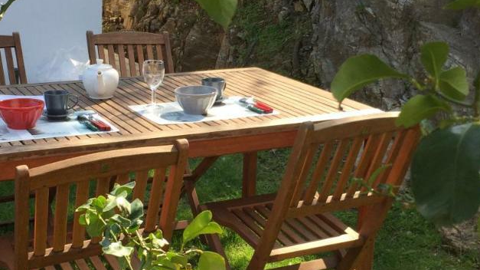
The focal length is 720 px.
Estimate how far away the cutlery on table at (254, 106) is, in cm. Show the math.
Edge pixels: (240, 99), (273, 112)
Real size ~ 15.9 cm
Apparent size = sqrt((273 - 240)**2 + (112 - 99)**2) = 35 px
Distance = focal length * real size / apparent size = 720 * 15.9 / 35 = 327.1 cm
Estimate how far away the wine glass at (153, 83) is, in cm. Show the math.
Edge pixels: (153, 59), (153, 107)
Real size ~ 21.6 cm
Apparent size = 107 - 59 = 48 px
Distance = focal length * real size / apparent size = 720 * 21.6 / 48 = 324.0 cm
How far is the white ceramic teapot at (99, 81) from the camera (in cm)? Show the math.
Edge pixels: (80, 78), (119, 78)
Real size ~ 18.0 cm
Apparent size = 119 - 80 = 39 px
Distance = focal length * real size / apparent size = 720 * 18.0 / 39 = 332.3 cm
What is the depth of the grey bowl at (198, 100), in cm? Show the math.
Edge pixels: (175, 96), (217, 96)
Real size ~ 17.8 cm
Apparent size = 217 - 175 = 42 px
Distance = focal length * real size / apparent size = 720 * 17.8 / 42 = 305.1 cm
